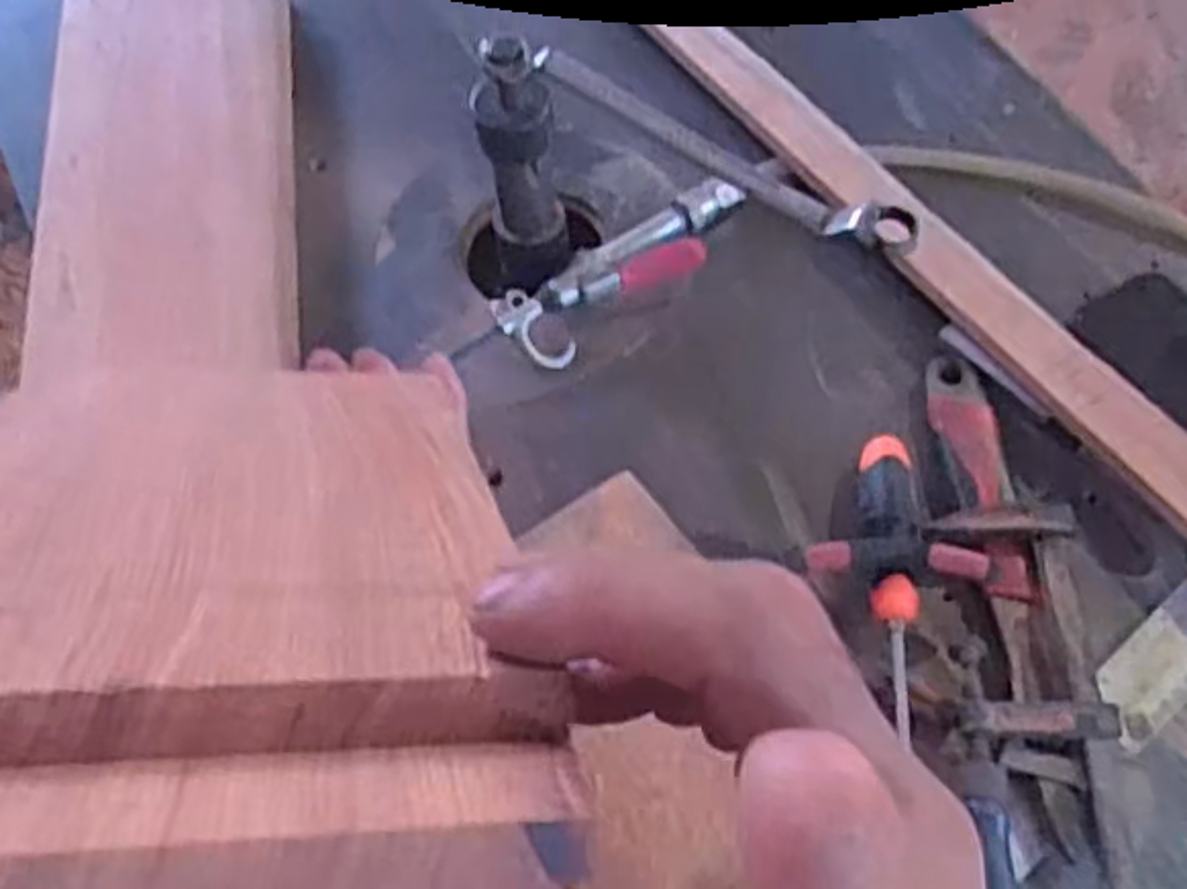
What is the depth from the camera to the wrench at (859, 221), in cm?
60.6
